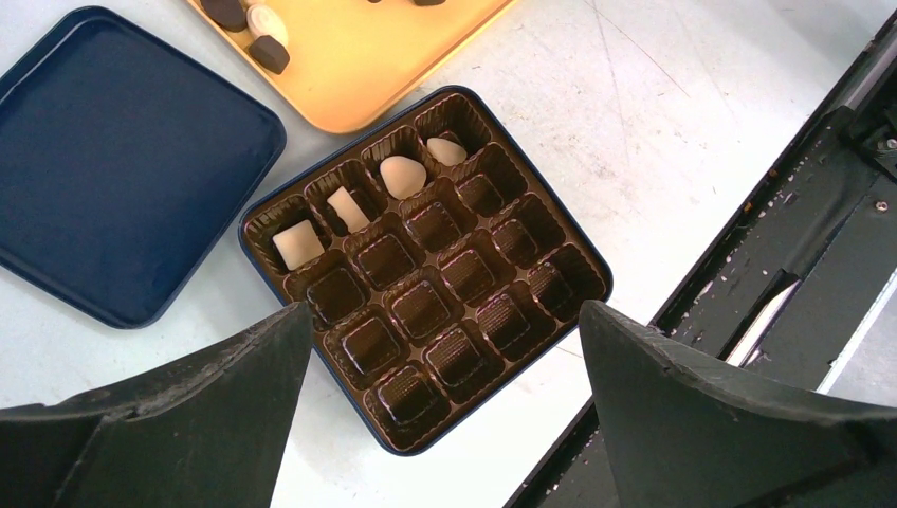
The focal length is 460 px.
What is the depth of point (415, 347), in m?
0.283
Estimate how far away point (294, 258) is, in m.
0.312
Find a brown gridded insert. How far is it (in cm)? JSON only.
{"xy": [446, 291], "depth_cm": 30.8}
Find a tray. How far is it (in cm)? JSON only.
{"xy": [141, 147], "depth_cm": 33.1}
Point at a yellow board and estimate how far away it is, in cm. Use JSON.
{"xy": [365, 48], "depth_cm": 36.6}
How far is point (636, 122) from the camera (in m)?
0.389
